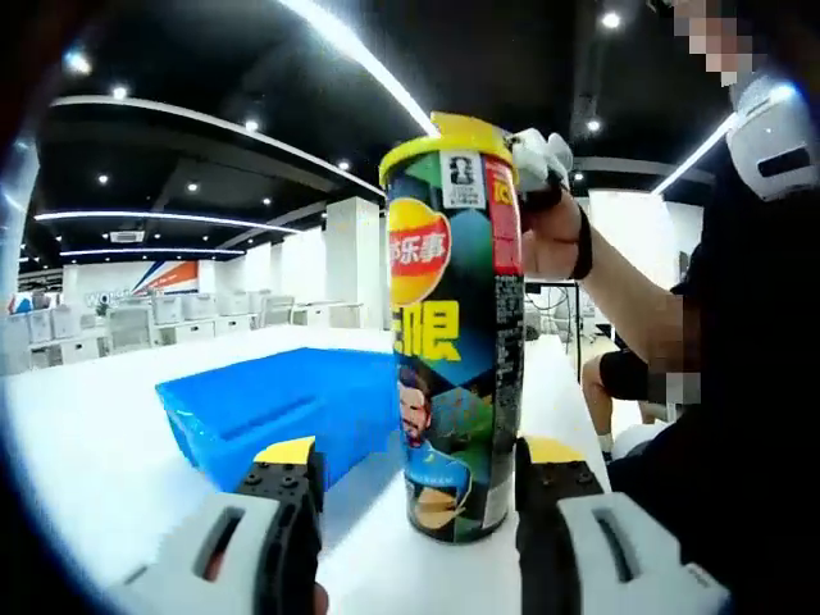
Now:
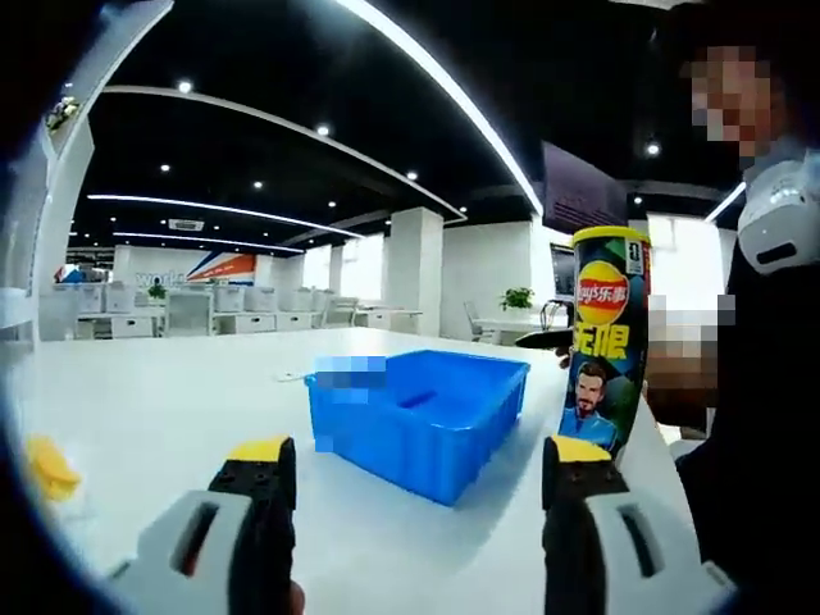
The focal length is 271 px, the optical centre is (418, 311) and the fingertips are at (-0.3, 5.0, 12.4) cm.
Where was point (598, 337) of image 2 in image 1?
[407, 324]
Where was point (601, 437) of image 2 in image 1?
[444, 478]
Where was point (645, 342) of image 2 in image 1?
[504, 327]
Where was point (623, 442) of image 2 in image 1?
[489, 486]
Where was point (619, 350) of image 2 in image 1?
[444, 345]
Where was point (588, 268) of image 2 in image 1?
[391, 213]
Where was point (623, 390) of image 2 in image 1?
[466, 411]
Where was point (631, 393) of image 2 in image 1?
[485, 417]
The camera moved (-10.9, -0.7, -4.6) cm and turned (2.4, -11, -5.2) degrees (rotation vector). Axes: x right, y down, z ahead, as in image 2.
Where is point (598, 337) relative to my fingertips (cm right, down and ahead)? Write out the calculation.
In image 1: (407, 324)
Lens distortion: too large to triangulate
Depth ≈ 15.7 cm
Right of the camera ≈ 12.5 cm
Down from the camera ≈ 1.8 cm
Offset = (right, down, depth) − fingertips = (12.5, 1.8, 15.7) − (-0.3, 5.0, 12.4) = (12.8, -3.2, 3.3) cm
Would the fingertips close on that exact spot? no
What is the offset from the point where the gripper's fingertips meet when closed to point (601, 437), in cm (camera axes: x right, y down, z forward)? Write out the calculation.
In image 1: (444, 478)
Lens distortion: too large to triangulate
Depth ≈ 14.8 cm
Right of the camera ≈ 13.3 cm
Down from the camera ≈ 9.2 cm
Offset = (right, down, depth) − fingertips = (13.3, 9.2, 14.8) − (-0.3, 5.0, 12.4) = (13.6, 4.2, 2.4) cm
Would the fingertips close on that exact spot? no
